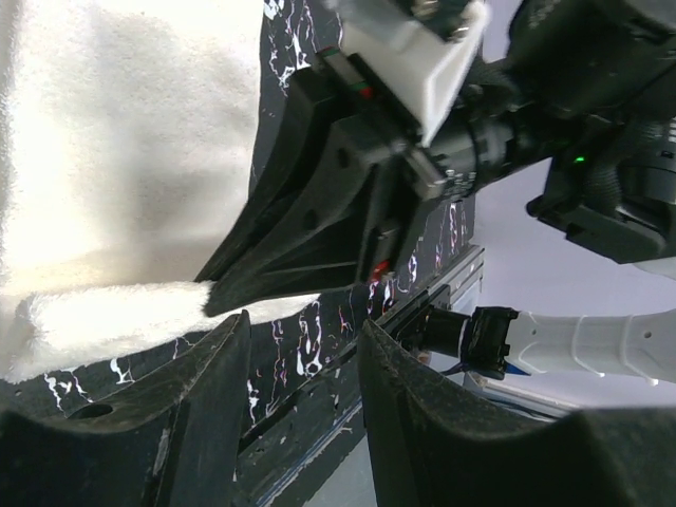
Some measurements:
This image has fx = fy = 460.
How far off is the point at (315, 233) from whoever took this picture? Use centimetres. Roughly 18.9 centimetres.
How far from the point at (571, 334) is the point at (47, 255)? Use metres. Roughly 0.497 metres.
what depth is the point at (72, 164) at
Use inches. Roughly 8.1 inches.
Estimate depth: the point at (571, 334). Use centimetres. Roughly 50.4 centimetres.
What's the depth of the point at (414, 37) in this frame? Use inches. Roughly 5.8 inches.
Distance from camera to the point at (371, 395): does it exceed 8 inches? No.
